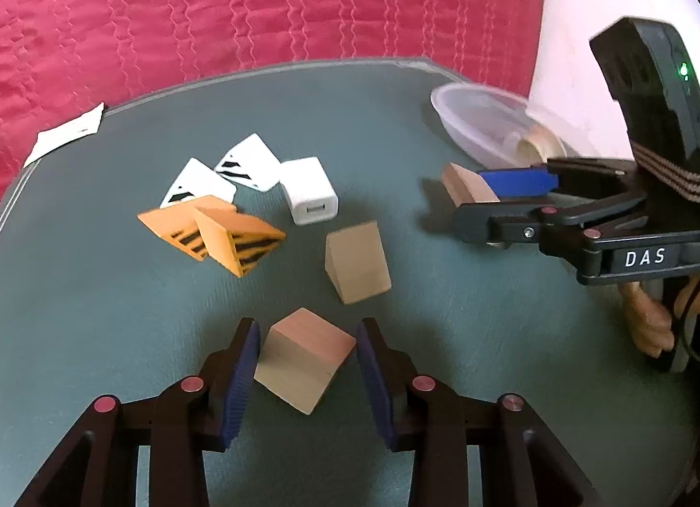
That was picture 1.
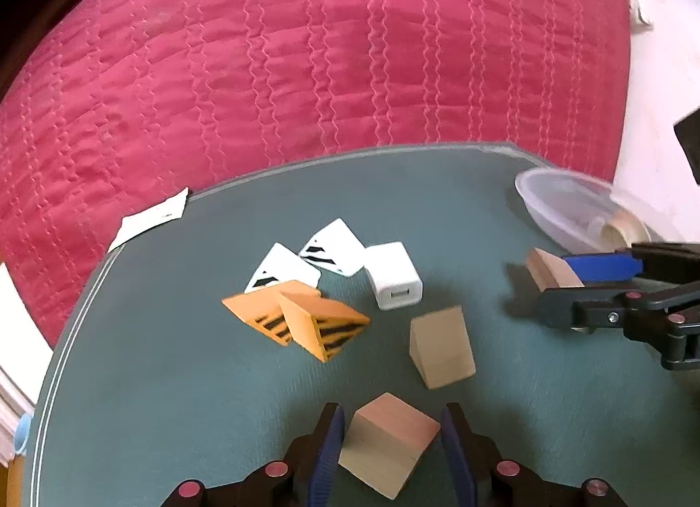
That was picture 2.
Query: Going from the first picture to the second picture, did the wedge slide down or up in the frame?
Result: down
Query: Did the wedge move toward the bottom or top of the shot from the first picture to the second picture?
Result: bottom
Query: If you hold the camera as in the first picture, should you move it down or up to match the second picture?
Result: up
